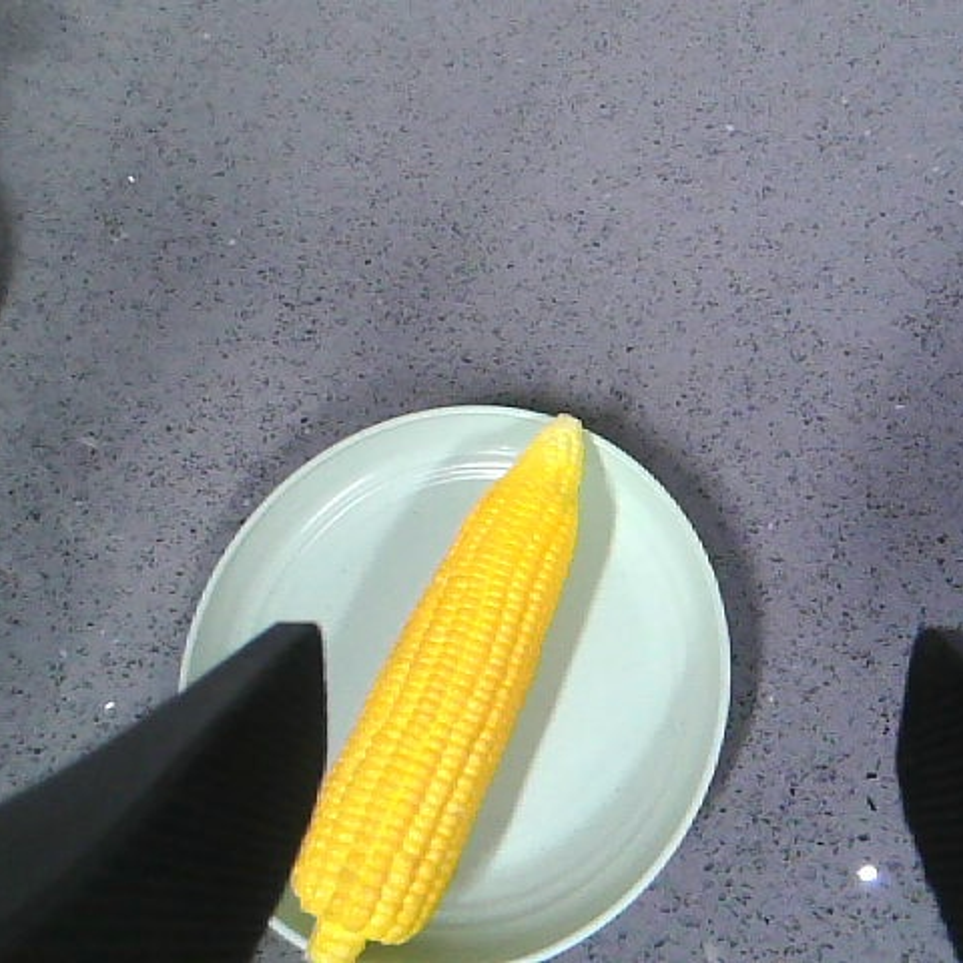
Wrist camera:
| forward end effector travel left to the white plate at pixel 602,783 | 18 centimetres. |
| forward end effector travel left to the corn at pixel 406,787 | 15 centimetres. |
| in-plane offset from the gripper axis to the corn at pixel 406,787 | 6 centimetres left; 14 centimetres down. |
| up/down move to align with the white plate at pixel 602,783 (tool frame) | 16 centimetres down. |
